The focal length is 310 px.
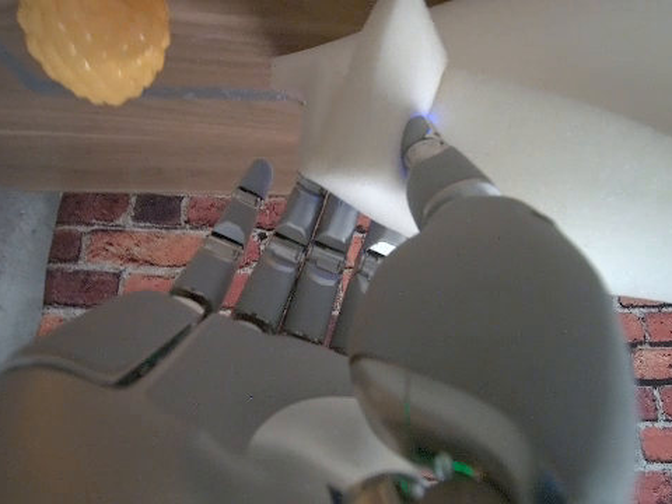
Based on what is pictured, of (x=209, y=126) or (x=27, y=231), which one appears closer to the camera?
(x=209, y=126)

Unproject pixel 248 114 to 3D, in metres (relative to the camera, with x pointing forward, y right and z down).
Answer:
(0.388, -0.109, -0.157)

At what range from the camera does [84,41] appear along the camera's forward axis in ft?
0.653

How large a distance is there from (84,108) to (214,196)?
9.70 inches

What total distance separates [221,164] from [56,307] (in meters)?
0.355

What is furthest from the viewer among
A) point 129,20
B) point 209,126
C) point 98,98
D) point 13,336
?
point 13,336

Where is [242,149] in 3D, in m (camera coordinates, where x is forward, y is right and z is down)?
(0.455, -0.137, -0.138)

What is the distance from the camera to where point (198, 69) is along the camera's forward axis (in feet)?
1.049

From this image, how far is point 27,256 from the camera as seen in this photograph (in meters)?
0.575

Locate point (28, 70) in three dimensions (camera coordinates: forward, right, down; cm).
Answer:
(30.8, -30.9, -16.8)

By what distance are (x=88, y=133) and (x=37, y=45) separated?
0.236 metres

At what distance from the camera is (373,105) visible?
0.117 m

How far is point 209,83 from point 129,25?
0.453 ft

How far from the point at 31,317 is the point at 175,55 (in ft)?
1.944

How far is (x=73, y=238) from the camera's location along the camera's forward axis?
1.748 feet

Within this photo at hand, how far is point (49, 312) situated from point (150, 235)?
191mm

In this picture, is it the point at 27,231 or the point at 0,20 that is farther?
the point at 27,231

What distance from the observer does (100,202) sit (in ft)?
1.825

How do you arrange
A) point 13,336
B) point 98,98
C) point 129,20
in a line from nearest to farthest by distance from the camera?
point 129,20 → point 98,98 → point 13,336

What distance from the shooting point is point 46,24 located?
19.3cm

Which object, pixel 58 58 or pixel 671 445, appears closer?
pixel 58 58

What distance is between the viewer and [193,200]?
23.00 inches

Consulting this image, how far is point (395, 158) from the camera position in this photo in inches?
4.66
